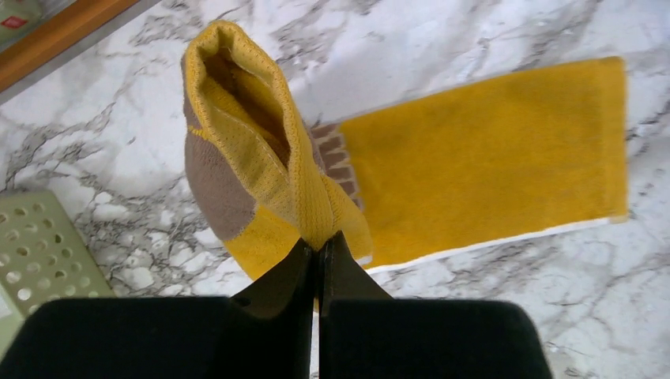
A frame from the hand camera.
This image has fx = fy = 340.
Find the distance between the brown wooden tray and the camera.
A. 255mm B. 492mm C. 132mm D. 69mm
A. 255mm

